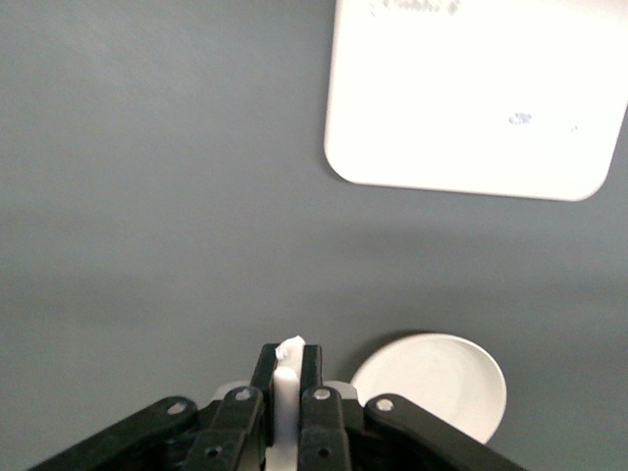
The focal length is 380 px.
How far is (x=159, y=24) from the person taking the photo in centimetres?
35.1

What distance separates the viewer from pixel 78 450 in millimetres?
95

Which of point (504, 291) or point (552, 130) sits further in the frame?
point (504, 291)

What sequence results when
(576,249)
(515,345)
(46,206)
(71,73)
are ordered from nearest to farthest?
(71,73), (46,206), (576,249), (515,345)

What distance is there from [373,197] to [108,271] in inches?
11.69

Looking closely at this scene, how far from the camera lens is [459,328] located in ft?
1.501

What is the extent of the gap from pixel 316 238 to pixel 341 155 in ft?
0.305

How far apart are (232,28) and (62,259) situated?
0.296m

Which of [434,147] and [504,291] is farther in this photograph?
[504,291]

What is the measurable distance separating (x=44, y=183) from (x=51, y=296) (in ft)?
0.407

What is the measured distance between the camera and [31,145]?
1.217 feet

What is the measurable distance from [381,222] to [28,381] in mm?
444

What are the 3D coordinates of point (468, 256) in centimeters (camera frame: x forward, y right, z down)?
(43.4, 17.3, 1.9)

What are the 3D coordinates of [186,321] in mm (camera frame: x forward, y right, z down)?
(431, -148, 93)

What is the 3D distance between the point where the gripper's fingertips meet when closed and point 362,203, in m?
0.271

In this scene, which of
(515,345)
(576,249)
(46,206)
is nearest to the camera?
(46,206)

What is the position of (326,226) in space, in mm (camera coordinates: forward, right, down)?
(413, 10, -15)

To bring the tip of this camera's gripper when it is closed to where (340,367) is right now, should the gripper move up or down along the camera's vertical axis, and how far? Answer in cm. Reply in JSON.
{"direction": "down", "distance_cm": 9.3}

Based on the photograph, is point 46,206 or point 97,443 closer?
point 97,443

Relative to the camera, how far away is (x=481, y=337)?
1.517 ft

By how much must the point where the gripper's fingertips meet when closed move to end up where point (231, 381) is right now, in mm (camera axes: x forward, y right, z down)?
(291, -93, 108)

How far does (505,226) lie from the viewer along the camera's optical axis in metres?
0.427

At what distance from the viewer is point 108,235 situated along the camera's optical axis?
399 mm

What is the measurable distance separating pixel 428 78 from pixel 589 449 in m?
0.541

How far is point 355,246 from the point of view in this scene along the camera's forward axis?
0.422 metres

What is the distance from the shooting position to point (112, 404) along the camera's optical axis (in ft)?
1.486

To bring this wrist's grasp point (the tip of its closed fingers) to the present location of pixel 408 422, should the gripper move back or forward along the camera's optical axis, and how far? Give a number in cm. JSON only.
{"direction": "back", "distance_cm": 6.1}
